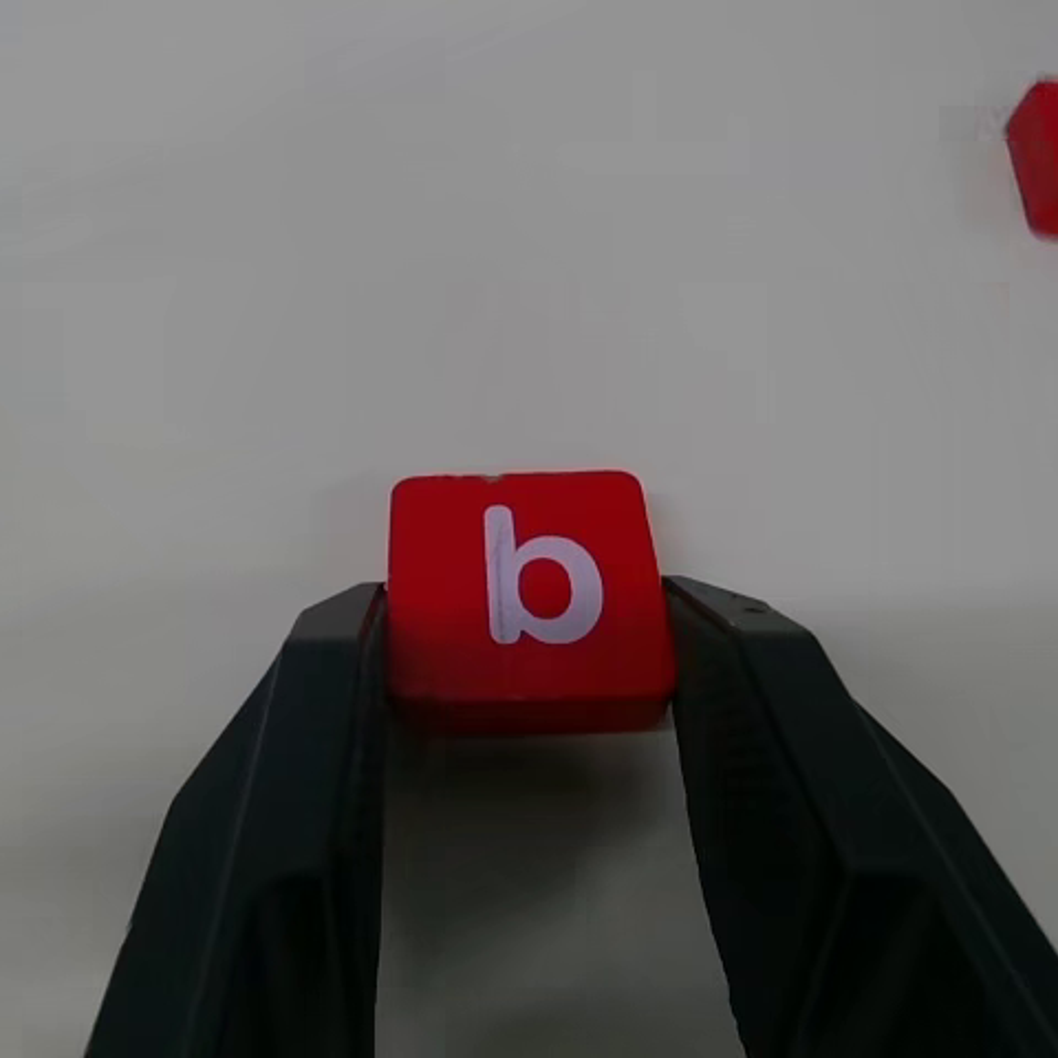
> is the red block at x=525, y=600 thinner than 0.04 m across
Write 1 for yes and 0 for no.
1
